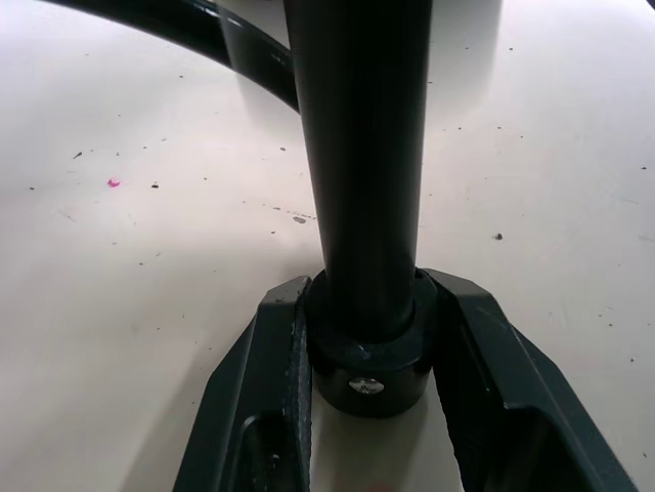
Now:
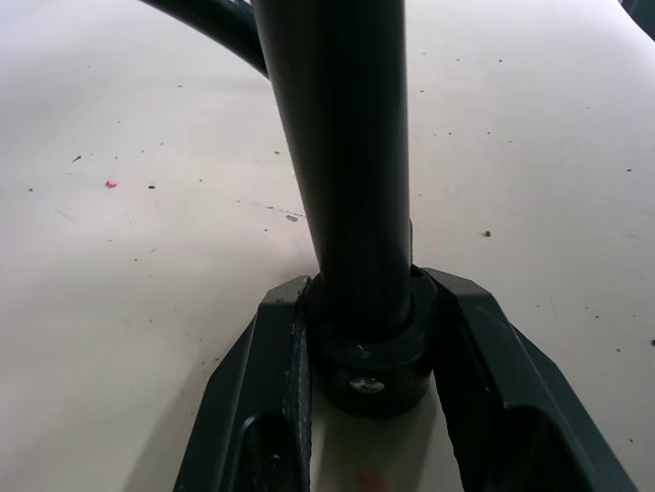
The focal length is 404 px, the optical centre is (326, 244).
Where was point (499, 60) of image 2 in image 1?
[511, 49]
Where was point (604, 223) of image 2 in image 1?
[618, 226]
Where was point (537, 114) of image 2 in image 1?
[551, 107]
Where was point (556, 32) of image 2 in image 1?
[571, 18]
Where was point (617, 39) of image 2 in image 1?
[636, 25]
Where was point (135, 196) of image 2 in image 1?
[138, 195]
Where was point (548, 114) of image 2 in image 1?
[561, 108]
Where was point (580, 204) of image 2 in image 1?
[594, 205]
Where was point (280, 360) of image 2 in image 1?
on the gripper
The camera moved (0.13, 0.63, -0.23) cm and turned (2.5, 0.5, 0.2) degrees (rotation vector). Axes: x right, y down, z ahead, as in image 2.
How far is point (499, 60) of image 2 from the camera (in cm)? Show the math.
Same point in image 1: (511, 49)
Lens distortion: small
Without the rotation = (511, 49) rotated by (-2.5, -0.5, -0.2) degrees = (503, 70)
Shift in y = 70 - 60 = 10 px
Pixels from centre = 70 - 244 = -174 px
Depth = (focal length · move down - pixels from centre · move ahead) / shift = (404 · 0.63 - (-174) · (-0.23)) / 10 = (254.52 - 40.02) / 10 = 214.5 / 10 = 21.4 cm
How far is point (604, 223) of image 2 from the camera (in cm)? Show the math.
Same point in image 1: (618, 226)
Lens distortion: small
Without the rotation = (618, 226) rotated by (-2.5, -0.5, -0.2) degrees = (612, 243)
Shift in y = 243 - 223 = 20 px
Pixels from centre = 243 - 244 = -1 px
Depth = (focal length · move down - pixels from centre · move ahead) / shift = (404 · 0.63 - (-1) · (-0.23)) / 20 = (254.52 - 0.23) / 20 = 254.29 / 20 = 12.7 cm
